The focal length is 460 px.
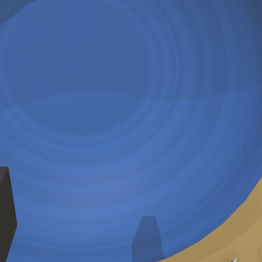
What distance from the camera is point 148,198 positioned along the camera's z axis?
0.752ft

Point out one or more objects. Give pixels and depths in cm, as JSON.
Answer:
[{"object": "bowl", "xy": [72, 88], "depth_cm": 22.2}]

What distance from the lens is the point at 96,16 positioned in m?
0.207

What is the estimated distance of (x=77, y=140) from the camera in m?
0.234

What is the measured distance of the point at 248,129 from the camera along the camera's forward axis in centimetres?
19.9

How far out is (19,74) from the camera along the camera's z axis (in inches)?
8.58

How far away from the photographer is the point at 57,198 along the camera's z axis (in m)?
0.234

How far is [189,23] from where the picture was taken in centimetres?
20.2

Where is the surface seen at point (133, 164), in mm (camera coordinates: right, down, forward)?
(1, 17, 235)

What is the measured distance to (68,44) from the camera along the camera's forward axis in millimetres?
212

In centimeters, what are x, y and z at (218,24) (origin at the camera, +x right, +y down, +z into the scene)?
(3.7, -4.4, 19.3)
